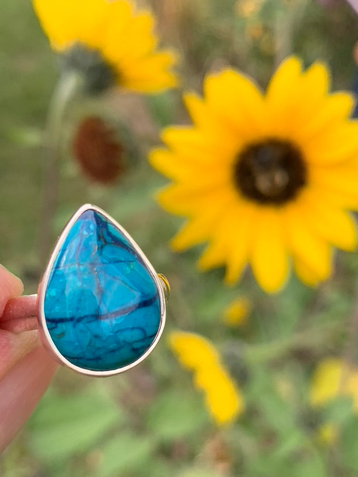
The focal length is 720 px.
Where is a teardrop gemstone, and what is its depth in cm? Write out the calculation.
Location: (101, 296)
Edge pixels: (91, 209), (110, 370)
Size in pixels = sqrt((110 - 91)^2 + (370 - 209)^2) = 162 px
True size: about 2.1 cm
Depth = focal length * true size / size in pixels = 720 * 2.1 / 162 = 9.3 cm
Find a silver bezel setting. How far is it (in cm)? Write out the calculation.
Location: (44, 283)
Edge pixels: (92, 205), (96, 375)
Size in pixels = sqrt((96 - 92)^2 + (375 - 205)^2) = 170 px
True size: about 2.2 cm
Depth = focal length * true size / size in pixels = 720 * 2.2 / 170 = 9.3 cm
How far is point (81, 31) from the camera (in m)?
0.119
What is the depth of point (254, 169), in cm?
12.1
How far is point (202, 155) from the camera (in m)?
0.115
